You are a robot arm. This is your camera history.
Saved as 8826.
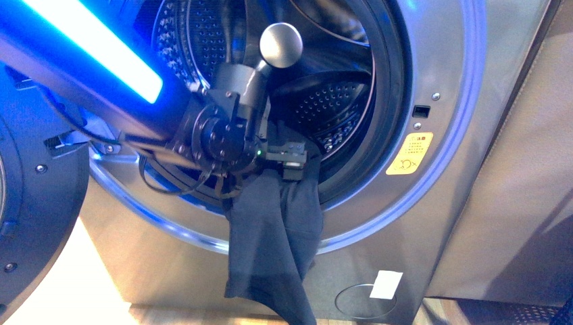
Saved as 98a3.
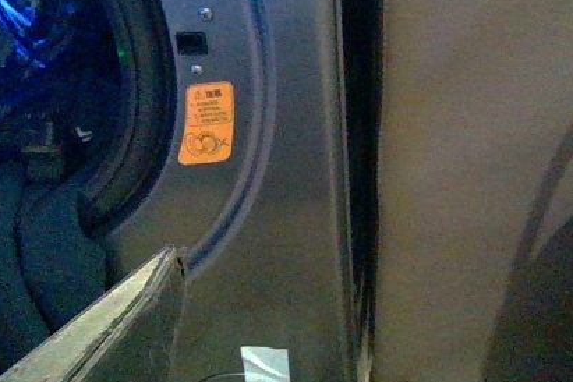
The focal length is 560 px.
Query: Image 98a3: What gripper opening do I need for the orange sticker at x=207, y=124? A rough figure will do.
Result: Approximately 3 cm.
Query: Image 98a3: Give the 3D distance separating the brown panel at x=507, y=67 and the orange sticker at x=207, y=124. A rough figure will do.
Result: I'd say 18 cm.
